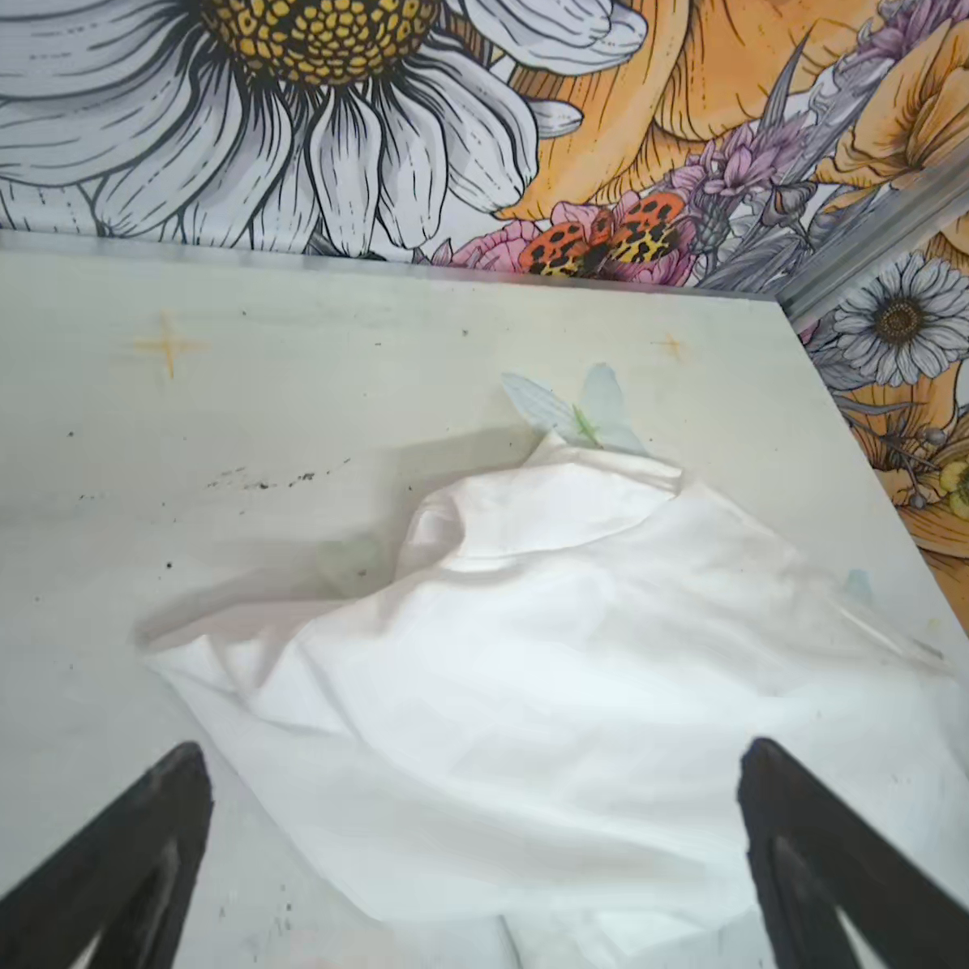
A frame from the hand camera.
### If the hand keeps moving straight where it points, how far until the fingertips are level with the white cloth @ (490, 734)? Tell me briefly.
About 11.7 centimetres along the axis.

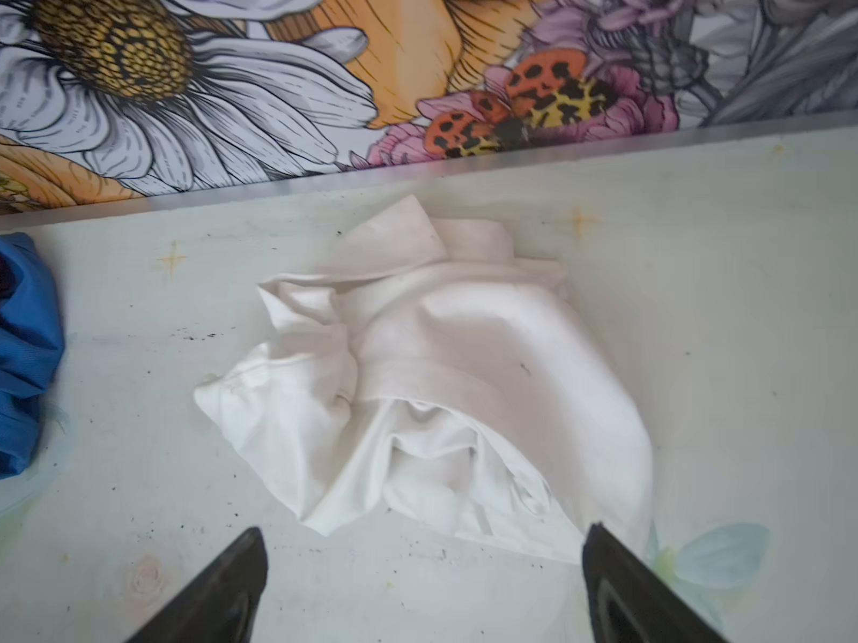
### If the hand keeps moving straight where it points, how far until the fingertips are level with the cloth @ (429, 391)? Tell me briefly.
About 9.2 centimetres along the axis.

